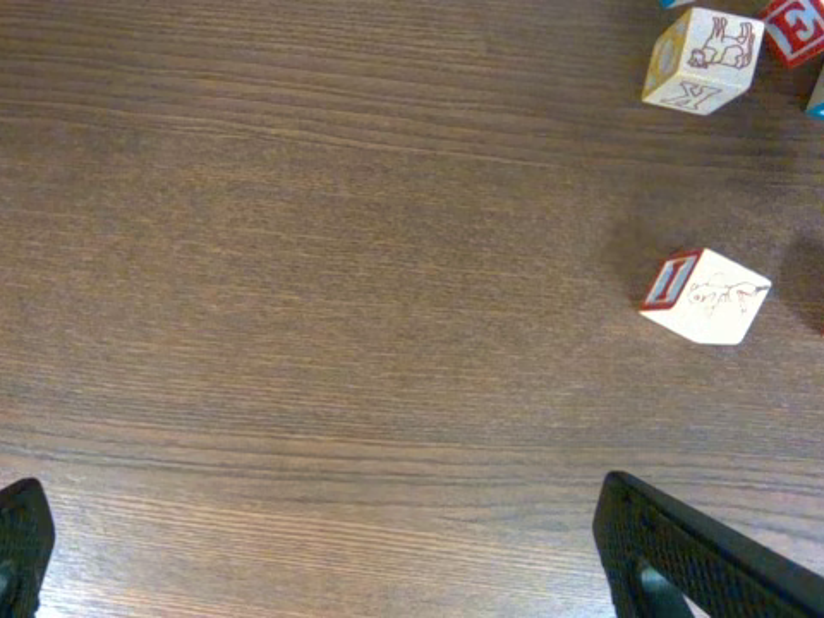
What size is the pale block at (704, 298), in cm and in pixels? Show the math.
Real size: about 3.6 cm
Endpoints: (685, 337), (724, 259)
Size in the image = sqrt((724 - 685)^2 + (337 - 259)^2) = 87 px
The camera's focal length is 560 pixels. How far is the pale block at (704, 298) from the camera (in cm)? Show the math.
Depth = focal length * real size / size in the image = 560 * 3.6 / 87 = 23.2 cm
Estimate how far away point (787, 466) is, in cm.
25.3
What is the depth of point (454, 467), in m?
0.259
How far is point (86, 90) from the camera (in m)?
0.275
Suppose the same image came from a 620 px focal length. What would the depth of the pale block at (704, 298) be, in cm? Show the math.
Depth = focal length * real size / size in the image = 620 * 3.6 / 87 = 25.7 cm
